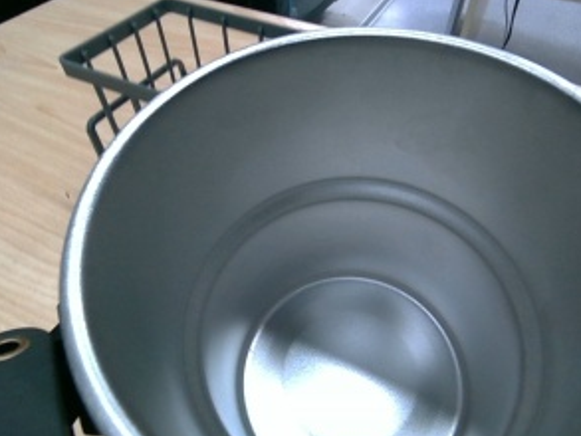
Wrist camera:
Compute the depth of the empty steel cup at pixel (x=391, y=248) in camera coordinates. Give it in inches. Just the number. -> 4.2
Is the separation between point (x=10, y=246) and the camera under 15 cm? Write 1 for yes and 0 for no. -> 0
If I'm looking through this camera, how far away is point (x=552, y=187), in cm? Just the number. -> 6.7
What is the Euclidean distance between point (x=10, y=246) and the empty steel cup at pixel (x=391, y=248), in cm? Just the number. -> 26.9
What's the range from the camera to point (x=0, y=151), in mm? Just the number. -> 346
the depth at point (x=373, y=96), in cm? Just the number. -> 7.9
